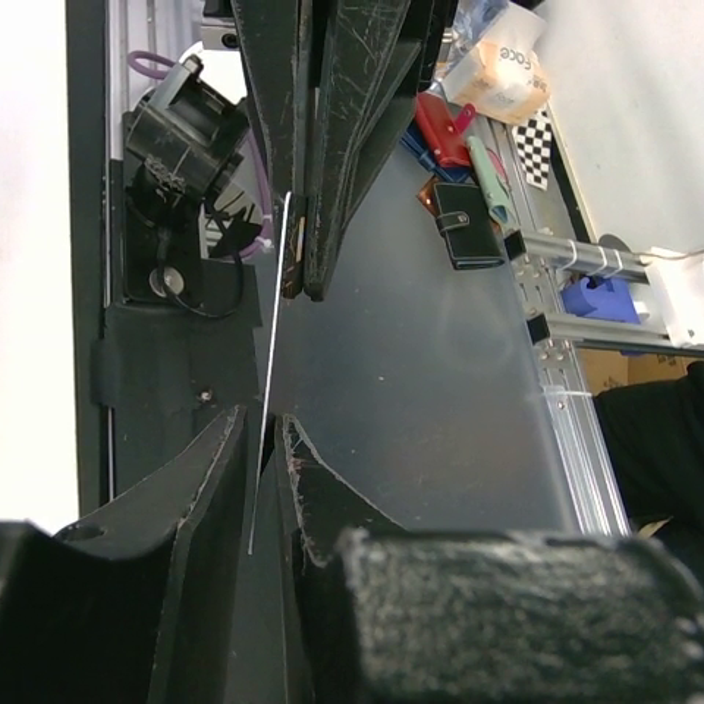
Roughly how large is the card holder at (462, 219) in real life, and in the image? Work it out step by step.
Actual size ≈ 10.8 cm
Opposite edges: (450, 183), (480, 267)
Apparent size = sqrt((480 - 450)^2 + (267 - 183)^2) = 89 px
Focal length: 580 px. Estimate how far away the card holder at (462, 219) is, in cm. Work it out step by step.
Distance = focal length * actual size / apparent size = 580 * 10.8 / 89 = 70.4 cm
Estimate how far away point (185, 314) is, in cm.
50.6
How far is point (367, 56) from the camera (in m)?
0.13
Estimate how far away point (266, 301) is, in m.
0.55
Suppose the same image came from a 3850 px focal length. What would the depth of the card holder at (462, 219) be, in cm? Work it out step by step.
Distance = focal length * actual size / apparent size = 3850 * 10.8 / 89 = 467.2 cm
